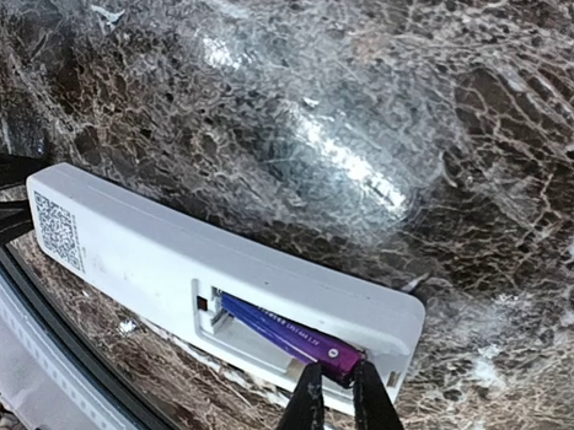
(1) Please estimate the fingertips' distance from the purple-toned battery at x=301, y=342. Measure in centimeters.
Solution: 1.3 cm
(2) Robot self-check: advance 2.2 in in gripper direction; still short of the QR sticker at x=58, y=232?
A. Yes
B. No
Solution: B
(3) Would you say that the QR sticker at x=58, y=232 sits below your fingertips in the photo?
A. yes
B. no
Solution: B
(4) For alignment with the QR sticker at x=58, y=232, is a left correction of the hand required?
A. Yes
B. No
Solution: A
